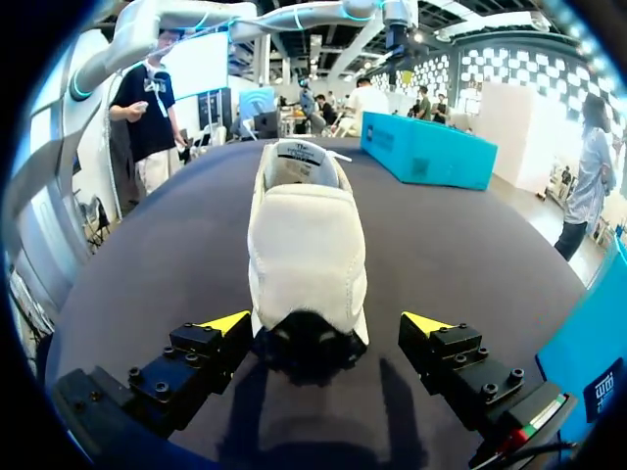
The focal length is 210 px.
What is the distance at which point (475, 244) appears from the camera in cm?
25.5

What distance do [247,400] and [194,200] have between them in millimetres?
373

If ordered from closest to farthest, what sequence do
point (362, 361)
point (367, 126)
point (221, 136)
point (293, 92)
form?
1. point (362, 361)
2. point (367, 126)
3. point (221, 136)
4. point (293, 92)

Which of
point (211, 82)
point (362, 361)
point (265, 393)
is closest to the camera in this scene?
point (265, 393)

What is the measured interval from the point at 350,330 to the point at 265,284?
0.056 m

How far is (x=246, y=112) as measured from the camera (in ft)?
7.321

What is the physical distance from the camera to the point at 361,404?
10.7 cm

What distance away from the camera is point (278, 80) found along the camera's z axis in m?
4.633

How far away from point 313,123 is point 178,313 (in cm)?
342.8

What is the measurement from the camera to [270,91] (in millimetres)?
2244

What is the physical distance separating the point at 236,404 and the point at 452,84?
23.236 ft

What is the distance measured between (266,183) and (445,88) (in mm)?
6918

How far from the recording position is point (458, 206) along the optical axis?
0.353 metres

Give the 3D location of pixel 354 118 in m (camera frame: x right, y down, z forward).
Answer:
(0.323, -1.456, 2.144)

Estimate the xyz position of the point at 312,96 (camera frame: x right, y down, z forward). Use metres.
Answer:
(-0.238, -2.279, 2.674)

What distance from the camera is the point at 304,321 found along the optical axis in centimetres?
8.4

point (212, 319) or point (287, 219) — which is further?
point (212, 319)

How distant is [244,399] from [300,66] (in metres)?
7.414

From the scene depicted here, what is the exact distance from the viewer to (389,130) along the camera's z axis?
0.447 m

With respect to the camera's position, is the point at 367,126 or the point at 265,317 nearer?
the point at 265,317

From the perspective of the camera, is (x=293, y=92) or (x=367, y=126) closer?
(x=367, y=126)

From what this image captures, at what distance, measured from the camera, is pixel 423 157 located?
0.385 metres

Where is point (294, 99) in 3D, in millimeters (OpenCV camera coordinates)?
(-787, -3402, 4076)
